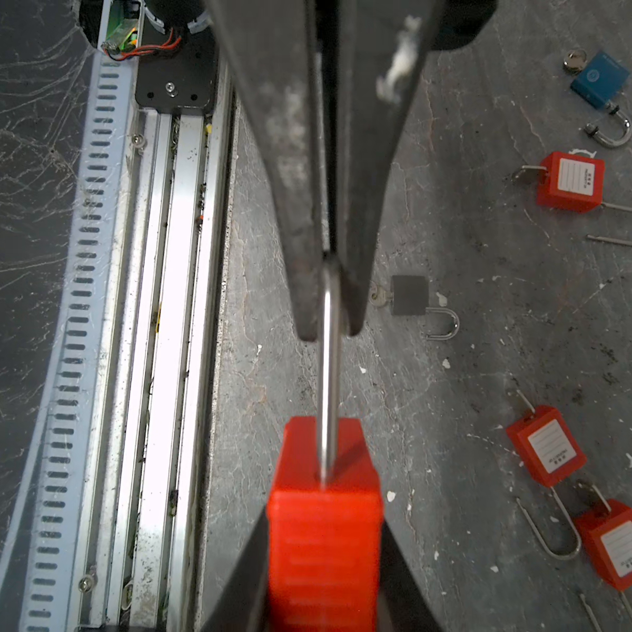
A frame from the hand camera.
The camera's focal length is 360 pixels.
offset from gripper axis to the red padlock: 1 mm to the right; 33 mm up
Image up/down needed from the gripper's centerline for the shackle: up
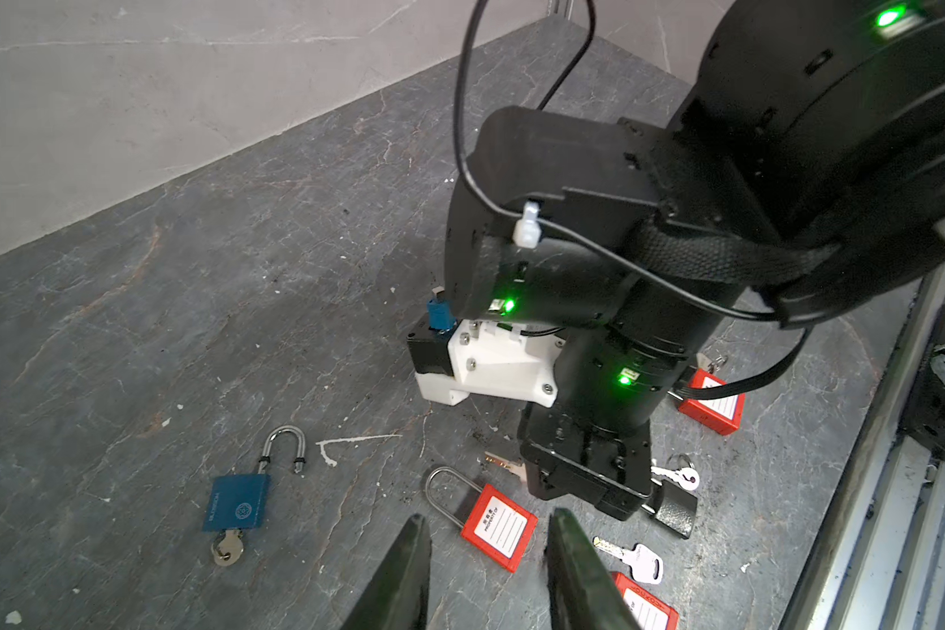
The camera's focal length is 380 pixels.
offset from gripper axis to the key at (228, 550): 182 mm to the left; 168 mm down
